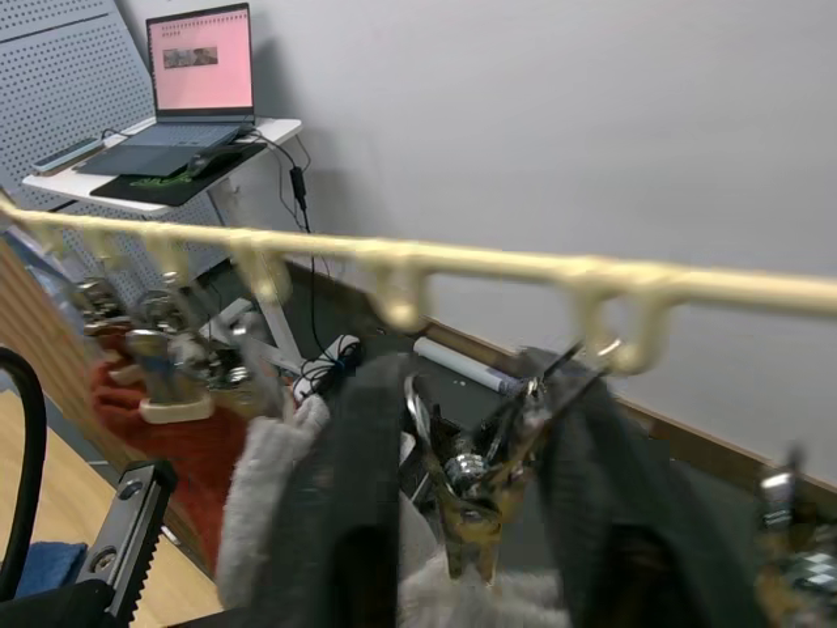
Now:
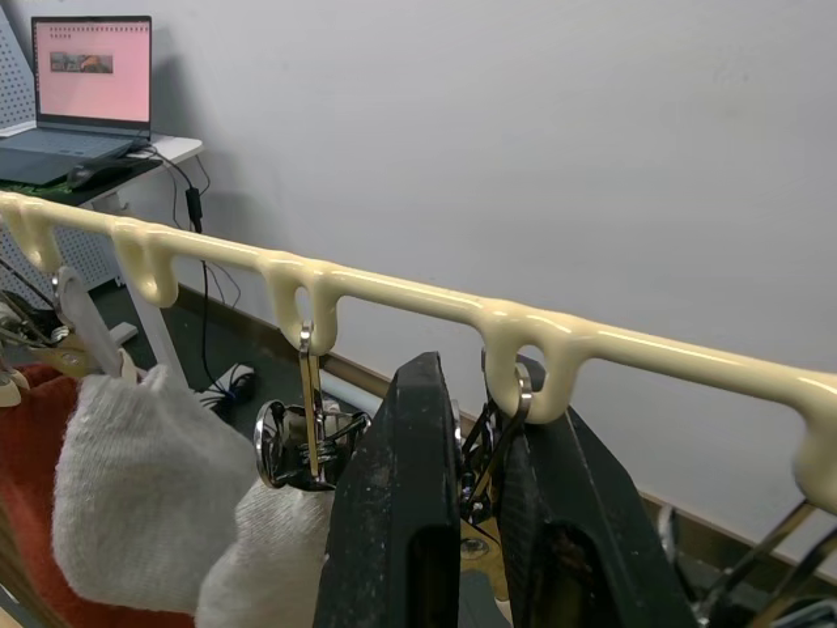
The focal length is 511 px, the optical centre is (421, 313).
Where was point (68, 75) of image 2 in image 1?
[180, 70]
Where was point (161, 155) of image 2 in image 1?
[265, 137]
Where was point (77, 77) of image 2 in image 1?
[188, 71]
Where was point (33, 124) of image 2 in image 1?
[153, 120]
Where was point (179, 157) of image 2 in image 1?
[282, 138]
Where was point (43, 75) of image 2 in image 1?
[159, 73]
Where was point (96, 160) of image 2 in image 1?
[209, 148]
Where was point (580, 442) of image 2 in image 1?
on the gripper
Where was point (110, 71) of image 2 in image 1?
[215, 61]
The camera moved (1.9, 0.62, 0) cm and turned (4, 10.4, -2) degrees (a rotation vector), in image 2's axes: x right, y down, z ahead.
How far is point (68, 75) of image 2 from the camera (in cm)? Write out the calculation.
Same point in image 1: (180, 70)
Lens distortion: too large to triangulate
Estimated depth ≈ 103.0 cm
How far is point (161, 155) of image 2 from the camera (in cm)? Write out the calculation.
Same point in image 1: (265, 137)
Lens distortion: small
With the camera's turn undone = (265, 137) rotated by (-4, -10.4, 2) degrees = (168, 157)
Parallax in x = 168 - 161 = 7 px, too small to triangulate
Estimated depth ≈ 95.0 cm
